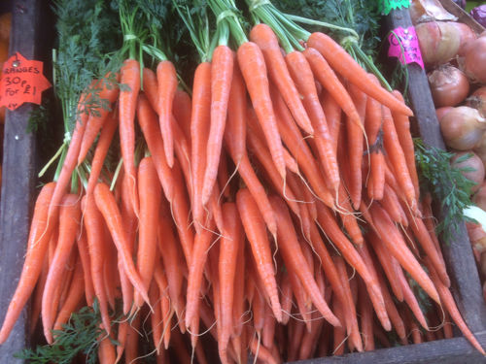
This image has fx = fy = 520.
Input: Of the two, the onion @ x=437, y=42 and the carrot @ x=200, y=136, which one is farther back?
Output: the onion
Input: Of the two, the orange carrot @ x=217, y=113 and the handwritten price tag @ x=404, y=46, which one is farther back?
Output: the handwritten price tag
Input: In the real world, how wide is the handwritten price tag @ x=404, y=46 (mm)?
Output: roughly 48 millimeters
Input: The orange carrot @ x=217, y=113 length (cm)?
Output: roughly 16.9 centimeters
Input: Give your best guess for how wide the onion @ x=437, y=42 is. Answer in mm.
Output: roughly 68 millimeters
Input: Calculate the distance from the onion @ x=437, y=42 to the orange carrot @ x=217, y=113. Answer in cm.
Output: roughly 45.7 centimeters
